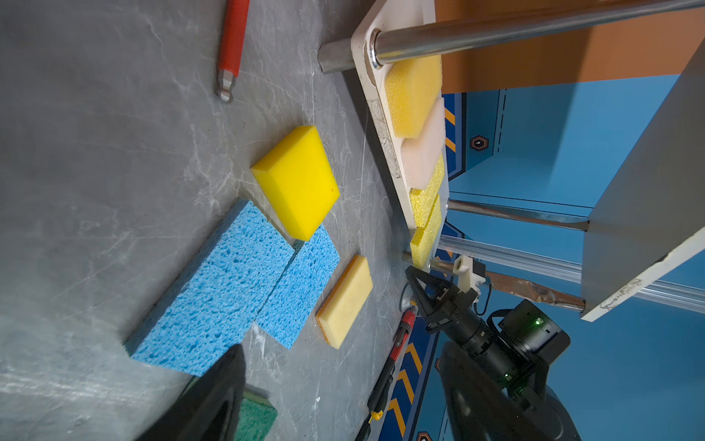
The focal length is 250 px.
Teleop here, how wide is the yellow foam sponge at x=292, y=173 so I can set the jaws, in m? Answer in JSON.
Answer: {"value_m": 0.072}
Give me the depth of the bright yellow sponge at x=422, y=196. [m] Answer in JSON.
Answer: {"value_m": 0.379}
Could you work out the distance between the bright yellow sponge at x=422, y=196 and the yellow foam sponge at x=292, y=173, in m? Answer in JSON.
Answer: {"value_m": 0.230}
